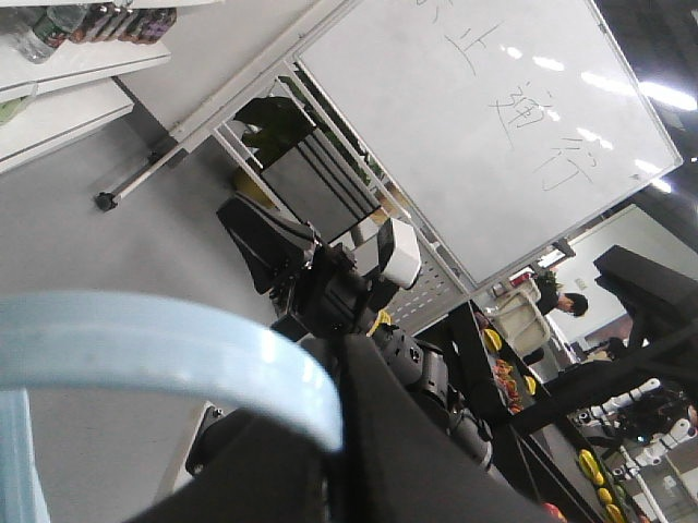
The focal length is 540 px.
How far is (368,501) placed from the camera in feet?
0.224

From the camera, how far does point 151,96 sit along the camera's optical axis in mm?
2249

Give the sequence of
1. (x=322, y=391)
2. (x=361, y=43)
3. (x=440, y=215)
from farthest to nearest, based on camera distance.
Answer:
(x=440, y=215), (x=361, y=43), (x=322, y=391)

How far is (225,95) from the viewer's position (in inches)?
87.62

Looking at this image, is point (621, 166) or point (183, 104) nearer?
point (621, 166)

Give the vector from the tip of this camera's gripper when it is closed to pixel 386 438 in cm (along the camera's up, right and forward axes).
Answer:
(0.2, 0.7, -4.3)

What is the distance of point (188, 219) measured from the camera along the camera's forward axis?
7.554 ft

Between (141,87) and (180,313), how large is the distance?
2.391 meters

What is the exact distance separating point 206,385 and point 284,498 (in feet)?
0.054

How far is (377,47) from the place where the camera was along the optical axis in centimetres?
184.8

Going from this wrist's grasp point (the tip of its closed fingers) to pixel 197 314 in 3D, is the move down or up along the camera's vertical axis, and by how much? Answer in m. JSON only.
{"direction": "up", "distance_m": 0.020}

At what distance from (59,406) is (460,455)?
53.63 inches

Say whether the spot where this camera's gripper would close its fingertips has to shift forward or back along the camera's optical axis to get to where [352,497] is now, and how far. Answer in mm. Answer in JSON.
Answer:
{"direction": "back", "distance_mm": 40}

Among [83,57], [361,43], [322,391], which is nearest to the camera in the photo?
[322,391]

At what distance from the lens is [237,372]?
72mm

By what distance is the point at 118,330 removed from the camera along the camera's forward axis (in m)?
0.068

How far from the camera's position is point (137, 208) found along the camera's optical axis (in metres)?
2.055

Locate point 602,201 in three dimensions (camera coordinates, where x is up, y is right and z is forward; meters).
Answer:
(0.149, 0.995, 2.028)

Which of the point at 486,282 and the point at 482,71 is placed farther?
the point at 486,282

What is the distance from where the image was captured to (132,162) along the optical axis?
87.02 inches

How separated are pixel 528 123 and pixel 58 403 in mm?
1681

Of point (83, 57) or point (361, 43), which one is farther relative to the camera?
point (361, 43)

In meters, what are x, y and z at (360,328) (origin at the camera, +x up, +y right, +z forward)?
(-0.070, 0.019, 0.428)

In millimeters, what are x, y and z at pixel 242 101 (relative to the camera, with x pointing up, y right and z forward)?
(574, -387, 2225)

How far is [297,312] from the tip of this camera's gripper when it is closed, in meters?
0.285

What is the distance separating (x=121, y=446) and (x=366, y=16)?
1.478 meters

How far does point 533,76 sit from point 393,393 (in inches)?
78.08
